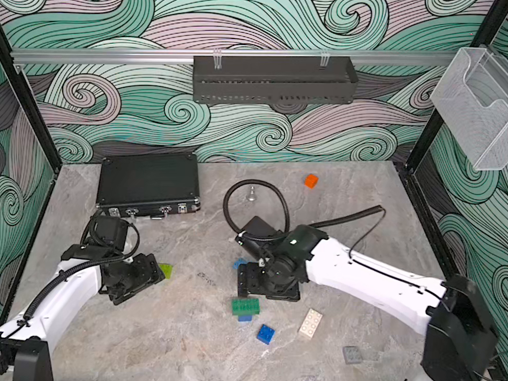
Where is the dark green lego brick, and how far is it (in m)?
(240, 307), 0.866 m
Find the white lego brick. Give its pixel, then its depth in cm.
(312, 319), 88.4 cm
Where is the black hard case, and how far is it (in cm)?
(174, 186), 110.5 cm
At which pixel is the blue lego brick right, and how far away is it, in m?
(265, 334), 0.861 m
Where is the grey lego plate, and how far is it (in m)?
(352, 354), 0.831 m
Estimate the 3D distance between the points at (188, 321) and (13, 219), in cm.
56.1
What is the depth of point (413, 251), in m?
1.028
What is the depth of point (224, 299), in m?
0.937
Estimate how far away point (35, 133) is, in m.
1.142
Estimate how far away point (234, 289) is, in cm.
95.6
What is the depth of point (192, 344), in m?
0.867
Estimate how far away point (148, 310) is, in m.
0.917
